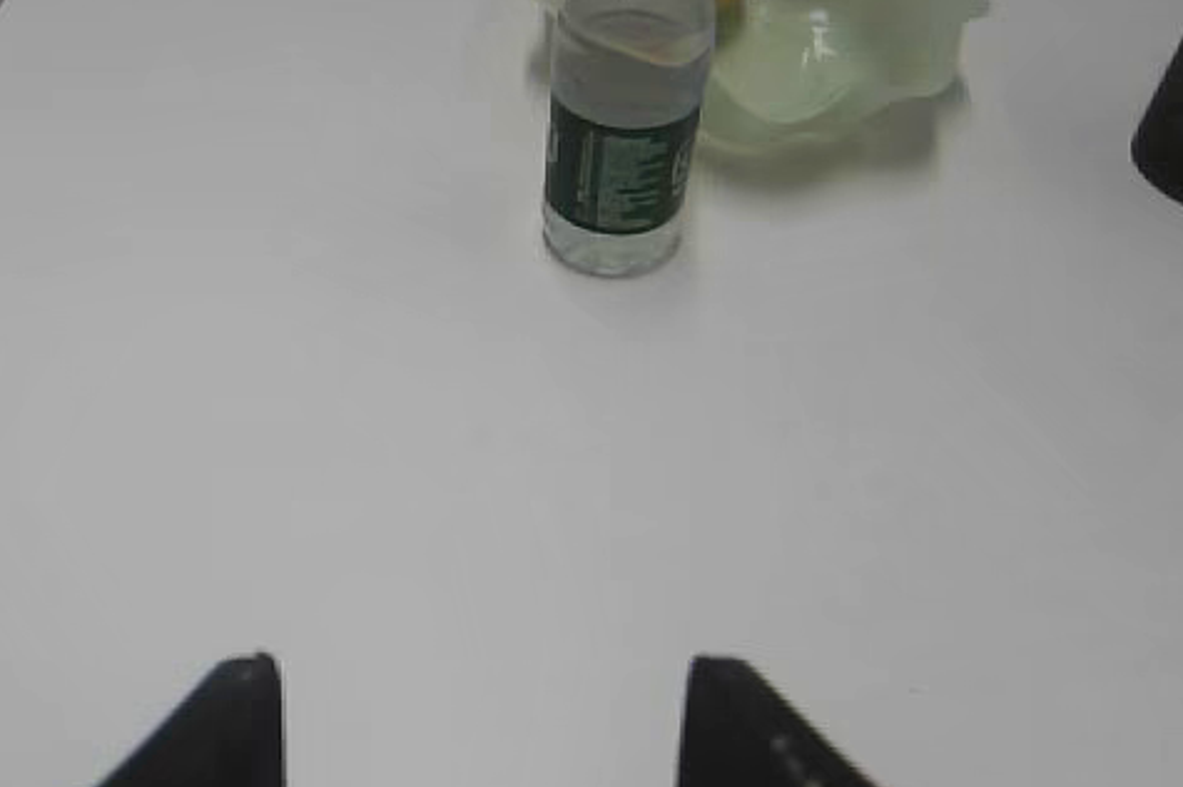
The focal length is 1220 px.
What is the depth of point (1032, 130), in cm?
58.2
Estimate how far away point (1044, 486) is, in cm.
44.1
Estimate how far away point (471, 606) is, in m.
0.406
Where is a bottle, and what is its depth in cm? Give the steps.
Position in the image: (636, 23)
Opposite edges: (551, 64), (705, 72)
Size in pixels = sqrt((705 - 551)^2 + (72 - 64)^2) = 154 px
Actual size ≈ 5.7 cm
Depth = focal length * actual size / size in pixels = 1220 * 5.7 / 154 = 45.2 cm
